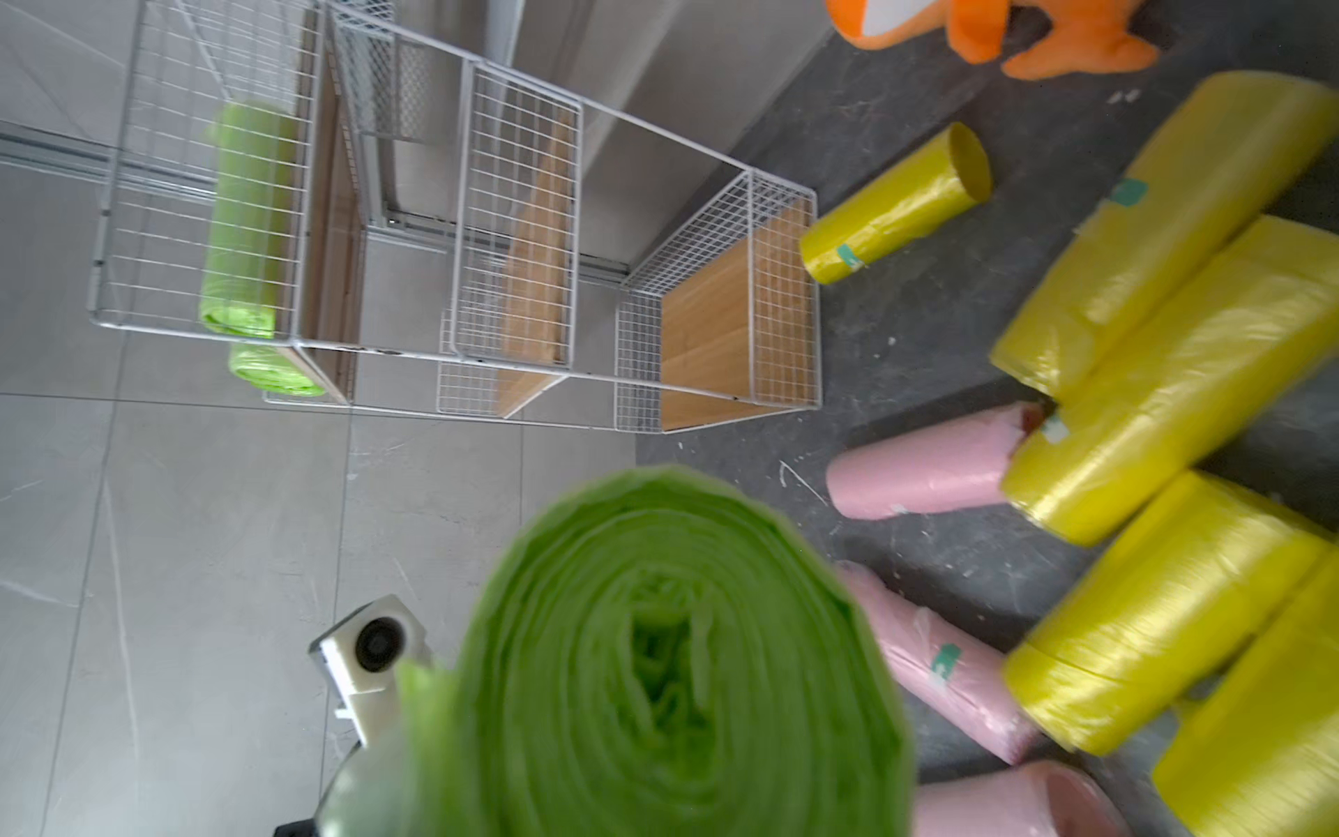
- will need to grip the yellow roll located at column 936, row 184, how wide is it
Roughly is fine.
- 0.05 metres
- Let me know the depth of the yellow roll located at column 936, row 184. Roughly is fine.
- 0.31 metres
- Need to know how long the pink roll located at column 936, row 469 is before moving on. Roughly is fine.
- 0.12 metres
